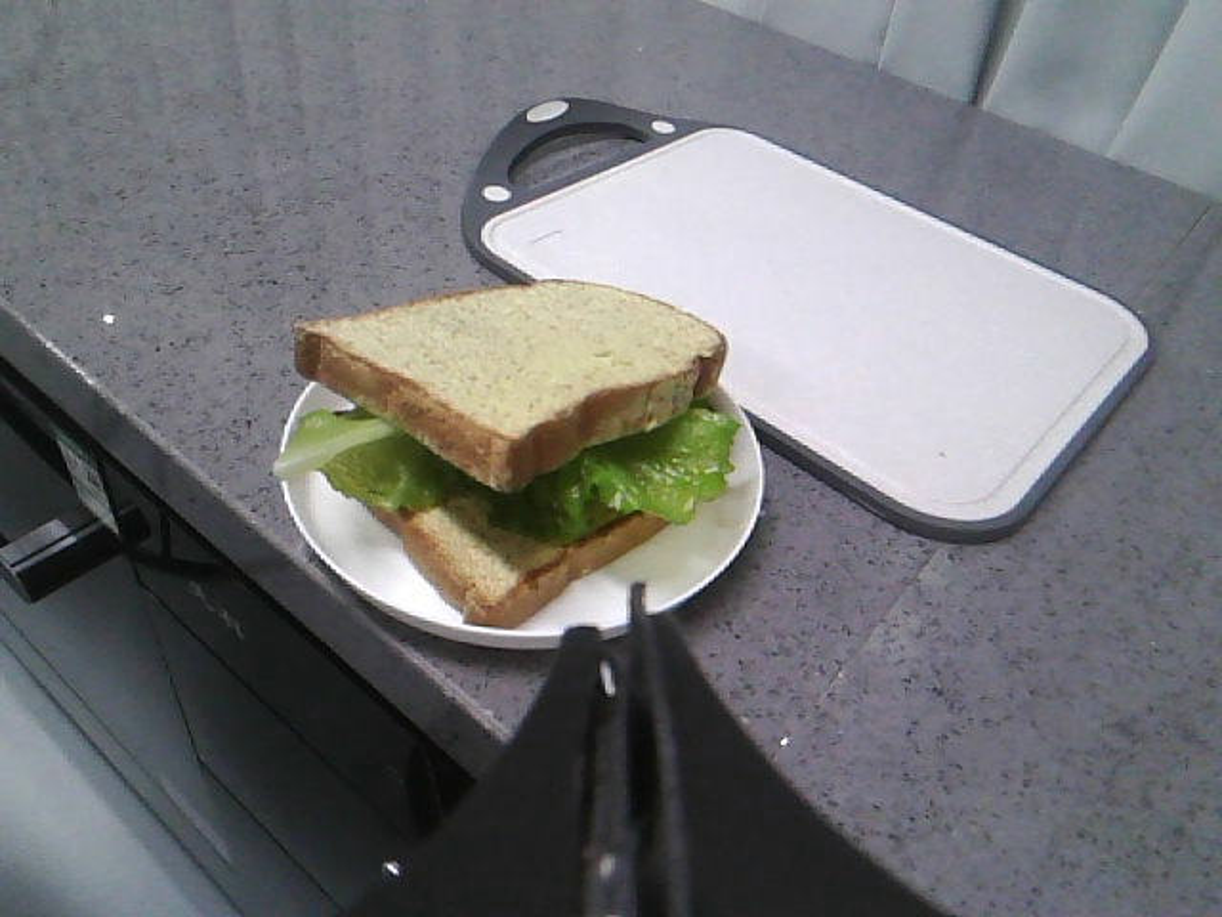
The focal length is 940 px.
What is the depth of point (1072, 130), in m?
0.706
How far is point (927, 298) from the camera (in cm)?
50.4
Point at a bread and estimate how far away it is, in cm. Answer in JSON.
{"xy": [506, 377], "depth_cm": 31.4}
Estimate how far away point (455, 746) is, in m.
0.316
